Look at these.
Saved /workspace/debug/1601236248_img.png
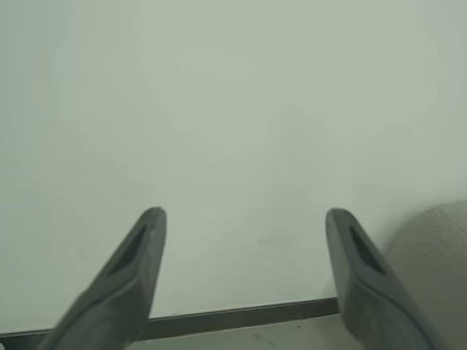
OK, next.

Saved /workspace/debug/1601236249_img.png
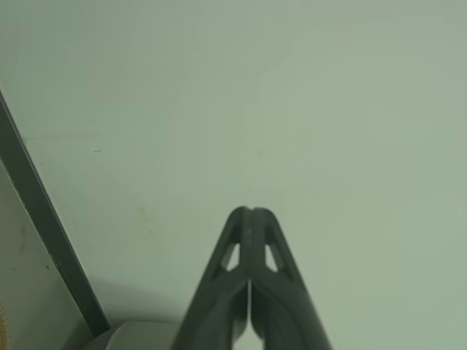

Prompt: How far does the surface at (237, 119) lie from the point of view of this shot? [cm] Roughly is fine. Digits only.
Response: 60

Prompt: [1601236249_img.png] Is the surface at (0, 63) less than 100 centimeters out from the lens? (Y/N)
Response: Y

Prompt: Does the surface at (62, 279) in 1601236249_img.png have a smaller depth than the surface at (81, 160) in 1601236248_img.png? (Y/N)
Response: N

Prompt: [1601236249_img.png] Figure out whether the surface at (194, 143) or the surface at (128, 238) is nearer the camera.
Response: surface at (194, 143)

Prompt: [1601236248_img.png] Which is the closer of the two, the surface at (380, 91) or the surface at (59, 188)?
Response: surface at (59, 188)

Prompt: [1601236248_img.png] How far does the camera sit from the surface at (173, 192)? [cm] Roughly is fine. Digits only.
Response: 62

